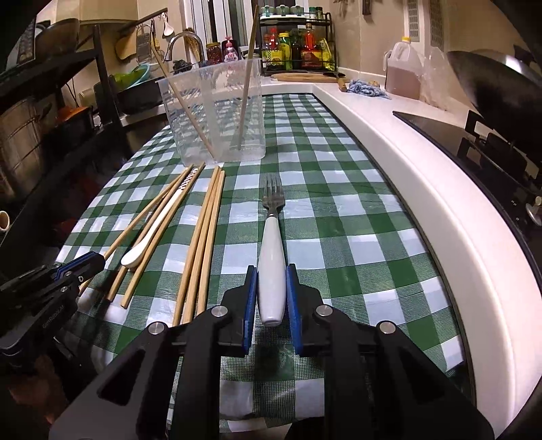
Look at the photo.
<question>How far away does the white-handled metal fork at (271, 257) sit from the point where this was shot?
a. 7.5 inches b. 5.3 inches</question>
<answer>b</answer>
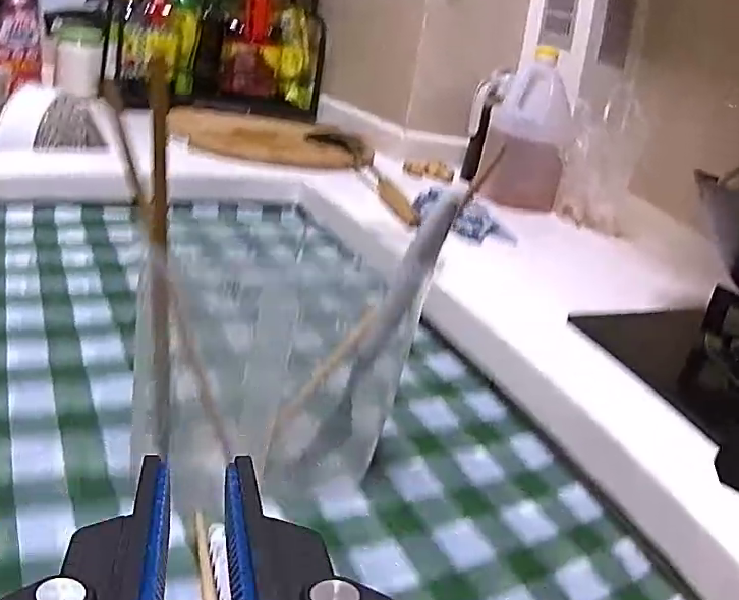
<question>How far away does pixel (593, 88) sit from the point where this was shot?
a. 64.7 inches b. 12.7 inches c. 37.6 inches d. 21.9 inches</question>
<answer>c</answer>
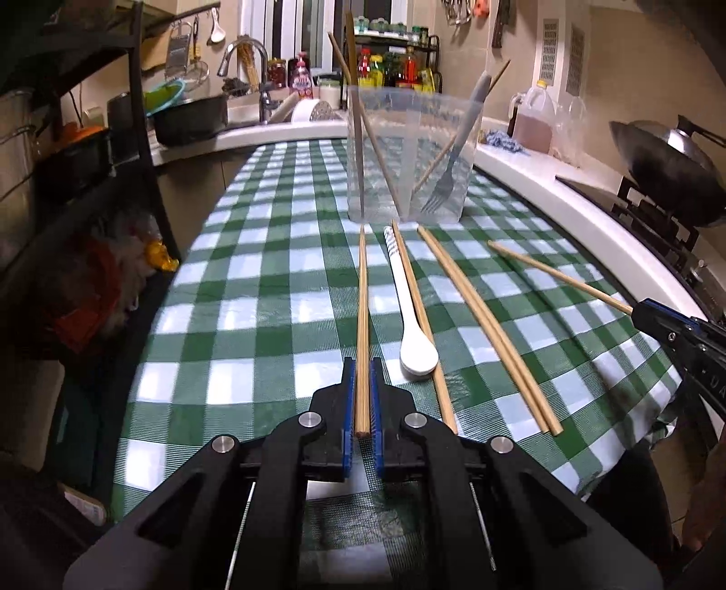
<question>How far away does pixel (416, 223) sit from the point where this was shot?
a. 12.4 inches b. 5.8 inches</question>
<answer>a</answer>
